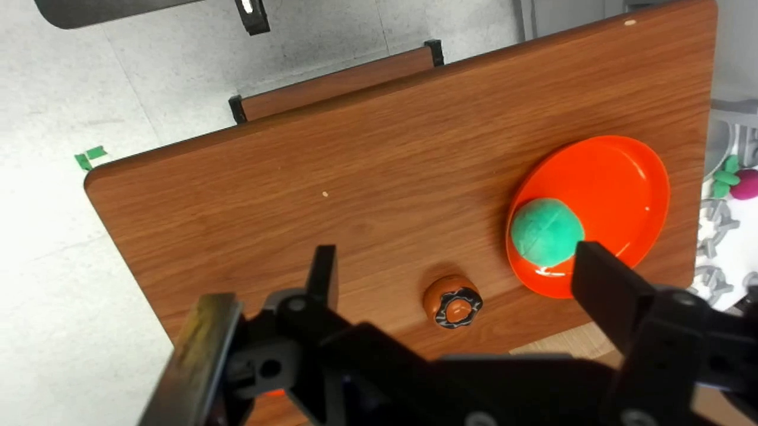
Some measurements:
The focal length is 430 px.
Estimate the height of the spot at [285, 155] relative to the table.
0 mm.

